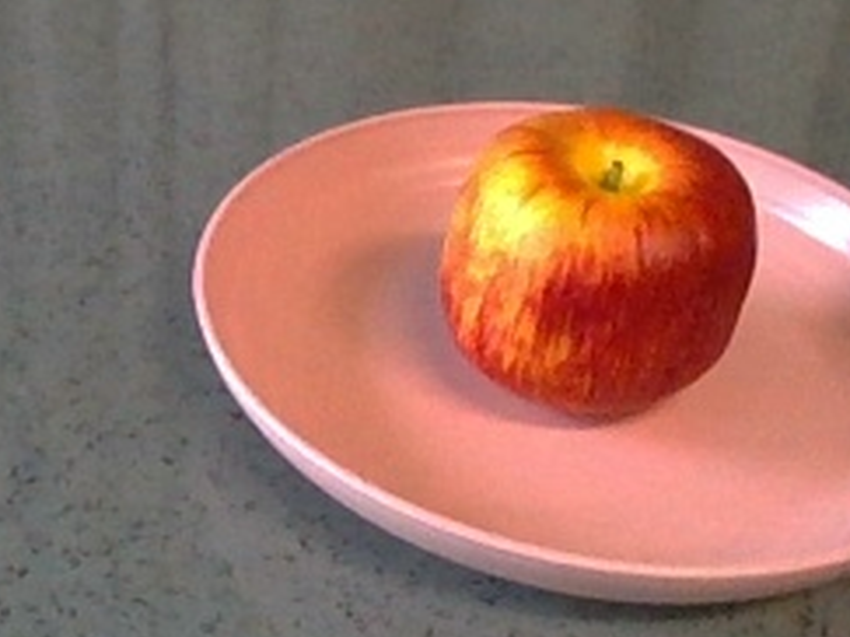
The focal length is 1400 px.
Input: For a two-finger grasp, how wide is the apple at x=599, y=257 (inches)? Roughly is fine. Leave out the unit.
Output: 3
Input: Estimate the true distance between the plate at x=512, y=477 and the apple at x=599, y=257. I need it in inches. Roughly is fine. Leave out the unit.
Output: 2
